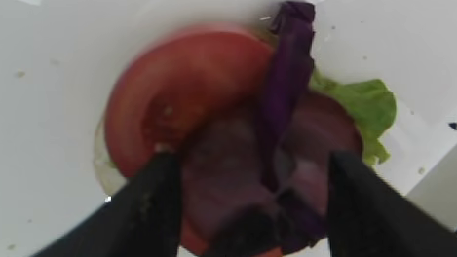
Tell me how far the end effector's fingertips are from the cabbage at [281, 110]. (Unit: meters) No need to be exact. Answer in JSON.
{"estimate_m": 0.03}

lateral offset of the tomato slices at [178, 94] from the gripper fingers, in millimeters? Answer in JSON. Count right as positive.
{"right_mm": -23}

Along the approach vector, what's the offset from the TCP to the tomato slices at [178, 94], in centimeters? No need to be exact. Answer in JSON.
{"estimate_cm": 3}

